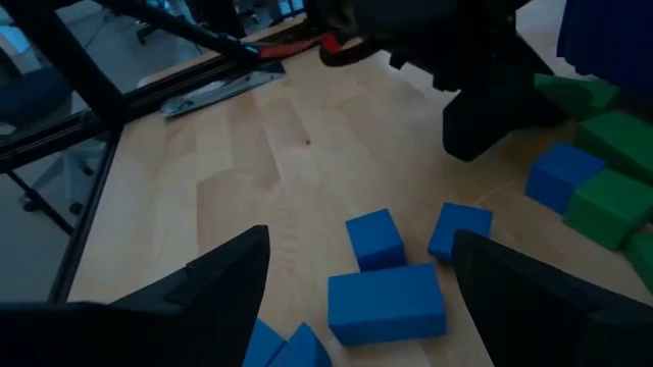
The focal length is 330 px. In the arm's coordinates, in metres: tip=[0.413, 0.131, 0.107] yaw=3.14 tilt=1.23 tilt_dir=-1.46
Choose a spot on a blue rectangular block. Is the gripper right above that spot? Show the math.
Blue rectangular block: at (386, 302)
Going straight down, the gripper lands at: (407, 361)
Gap right in the picture ≈ -0.003 m
Gap up in the picture ≈ 0.019 m
Picture right, in the arm's axes = (cos(yaw), sin(yaw)) = (cos(3.14), sin(3.14)) = (-1.000, 0.002)
Picture up, in the arm's axes = (-sin(yaw), cos(yaw)) = (-0.002, -1.000)
Move = gap right * picture right + gap up * picture up = -0.003 * (-1.000, 0.002) + 0.019 * (-0.002, -1.000) = (0.003, -0.019) m
New position = tip + move = (0.413, 0.131) + (0.003, -0.019) = (0.416, 0.112) m
Length of the move = sqrt(0.003^2 + (-0.019)^2) = 0.019 m
Lined up (within 0.02 m)? 0.019 < 0.02, so yes
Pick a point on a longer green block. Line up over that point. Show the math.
Longer green block: at (615, 136)
Going straight down, the gripper lands at: (407, 361)
Gap right in the picture ≈ 0.157 m
Gap up in the picture ≈ 0.110 m
Picture right, in the arm's axes = (cos(yaw), sin(yaw)) = (cos(3.14), sin(3.14)) = (-1.000, 0.002)
Picture up, in the arm's axes = (-sin(yaw), cos(yaw)) = (-0.002, -1.000)
Move = gap right * picture right + gap up * picture up = 0.157 * (-1.000, 0.002) + 0.110 * (-0.002, -1.000) = (-0.157, -0.110) m
New position = tip + move = (0.413, 0.131) + (-0.157, -0.110) = (0.256, 0.021) m
Length of the move = sqrt((-0.157)^2 + (-0.110)^2) = 0.192 m
Lined up to begin with (within 0.02 m)? 0.192 >= 0.02, so no
